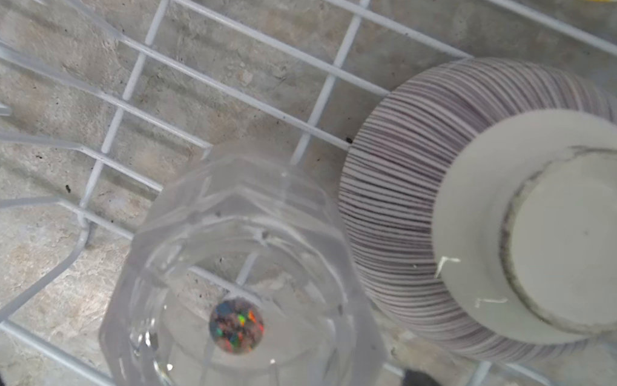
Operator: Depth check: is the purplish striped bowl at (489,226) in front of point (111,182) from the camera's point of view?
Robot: yes
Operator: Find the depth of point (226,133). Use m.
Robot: I'd estimate 0.202 meters.
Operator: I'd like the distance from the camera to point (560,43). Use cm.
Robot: Point (560,43) sits about 22.0 centimeters away.
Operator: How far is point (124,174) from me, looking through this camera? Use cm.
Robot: Maybe 19.7 centimeters.
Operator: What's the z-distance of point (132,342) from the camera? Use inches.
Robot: It's about 3.8 inches away.
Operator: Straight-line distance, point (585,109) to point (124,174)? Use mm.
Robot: My estimate is 185 millimeters.
